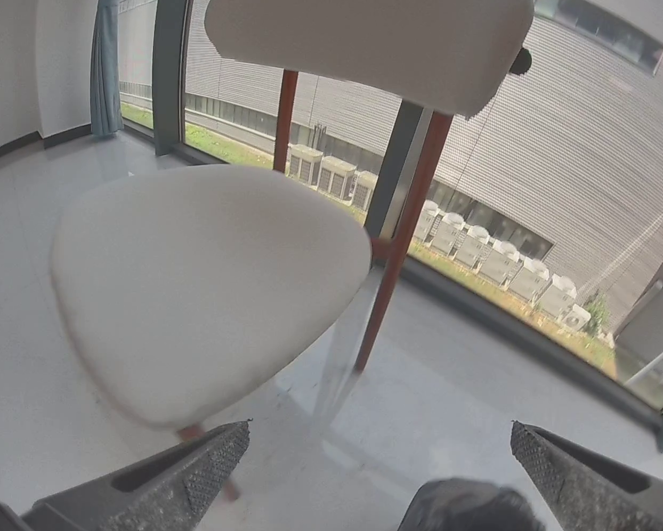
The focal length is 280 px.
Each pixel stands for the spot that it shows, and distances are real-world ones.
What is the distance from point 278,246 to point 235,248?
0.149 ft

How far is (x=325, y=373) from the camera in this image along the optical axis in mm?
665

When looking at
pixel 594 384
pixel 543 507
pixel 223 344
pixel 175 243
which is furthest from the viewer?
pixel 594 384

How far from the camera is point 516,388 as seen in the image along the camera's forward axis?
0.68 metres

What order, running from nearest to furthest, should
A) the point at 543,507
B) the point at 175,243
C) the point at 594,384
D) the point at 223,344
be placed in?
the point at 223,344 → the point at 175,243 → the point at 543,507 → the point at 594,384

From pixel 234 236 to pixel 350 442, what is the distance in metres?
0.49

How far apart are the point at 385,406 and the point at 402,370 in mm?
121

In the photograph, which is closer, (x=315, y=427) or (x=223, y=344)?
(x=223, y=344)

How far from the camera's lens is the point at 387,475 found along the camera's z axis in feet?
1.57

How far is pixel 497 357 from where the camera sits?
0.77m

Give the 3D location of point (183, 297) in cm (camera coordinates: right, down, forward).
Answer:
(-13.0, 2.6, 23.0)

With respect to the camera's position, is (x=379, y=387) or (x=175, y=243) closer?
(x=175, y=243)

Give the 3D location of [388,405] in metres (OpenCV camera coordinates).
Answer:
(0.132, 0.340, 0.608)

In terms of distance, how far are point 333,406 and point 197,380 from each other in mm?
493

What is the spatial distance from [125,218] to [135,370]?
21.3 cm

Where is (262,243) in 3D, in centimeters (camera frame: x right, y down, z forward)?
(-7.5, -2.5, 30.3)

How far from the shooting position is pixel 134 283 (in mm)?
230

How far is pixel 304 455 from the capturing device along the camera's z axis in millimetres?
498

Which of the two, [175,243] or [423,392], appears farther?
[423,392]

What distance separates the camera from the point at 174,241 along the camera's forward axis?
282 mm

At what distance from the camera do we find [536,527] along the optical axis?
22.1 cm

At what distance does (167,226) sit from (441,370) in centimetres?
72.9

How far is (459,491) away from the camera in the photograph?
27.8cm
